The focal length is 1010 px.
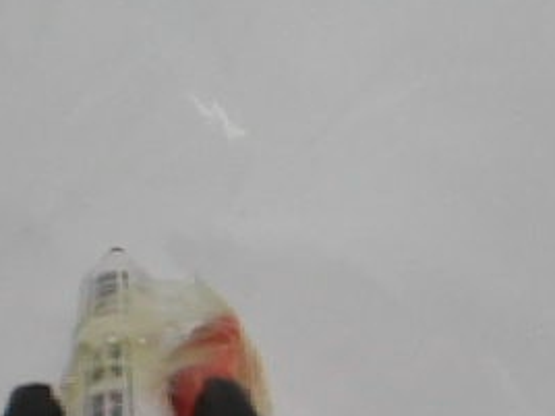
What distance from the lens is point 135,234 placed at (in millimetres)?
246

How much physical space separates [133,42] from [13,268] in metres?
0.067

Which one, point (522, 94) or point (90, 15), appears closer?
point (522, 94)

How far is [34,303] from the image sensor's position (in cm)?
25.6

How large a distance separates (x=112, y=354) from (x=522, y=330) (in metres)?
0.106

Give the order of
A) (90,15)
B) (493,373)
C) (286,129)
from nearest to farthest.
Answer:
(493,373), (286,129), (90,15)

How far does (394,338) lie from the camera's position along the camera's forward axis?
0.700ft

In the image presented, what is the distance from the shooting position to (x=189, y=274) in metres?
0.237

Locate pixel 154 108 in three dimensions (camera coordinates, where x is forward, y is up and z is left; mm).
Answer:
(250, 25, 30)

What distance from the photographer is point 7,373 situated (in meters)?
0.256

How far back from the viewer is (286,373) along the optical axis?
0.222 metres

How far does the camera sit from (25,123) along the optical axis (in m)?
0.267

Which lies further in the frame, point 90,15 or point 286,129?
point 90,15

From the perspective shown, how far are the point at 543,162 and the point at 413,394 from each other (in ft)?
0.171

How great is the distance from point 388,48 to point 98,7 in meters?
0.083

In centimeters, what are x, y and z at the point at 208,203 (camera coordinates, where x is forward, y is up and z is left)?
(23.8, 0.1, 1.6)

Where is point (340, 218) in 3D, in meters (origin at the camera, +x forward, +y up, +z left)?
(0.223, -0.002, -0.013)

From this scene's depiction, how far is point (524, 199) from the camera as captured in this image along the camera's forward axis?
0.207 m

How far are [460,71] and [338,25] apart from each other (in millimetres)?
30

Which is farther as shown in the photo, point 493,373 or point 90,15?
point 90,15

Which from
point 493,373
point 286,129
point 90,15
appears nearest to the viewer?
point 493,373

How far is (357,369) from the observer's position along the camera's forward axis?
0.708 feet

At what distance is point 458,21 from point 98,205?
0.318 ft
